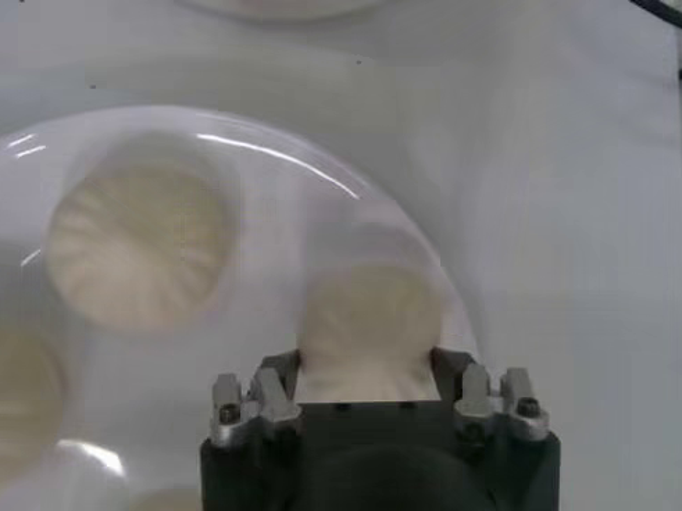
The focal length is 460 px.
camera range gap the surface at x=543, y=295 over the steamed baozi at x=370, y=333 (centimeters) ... 5.8
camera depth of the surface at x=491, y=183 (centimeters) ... 29.3
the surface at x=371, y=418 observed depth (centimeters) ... 16.0
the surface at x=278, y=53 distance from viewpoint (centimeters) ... 28.0
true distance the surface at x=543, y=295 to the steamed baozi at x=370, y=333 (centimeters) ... 13.0
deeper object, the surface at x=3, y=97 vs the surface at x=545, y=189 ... surface at x=545, y=189
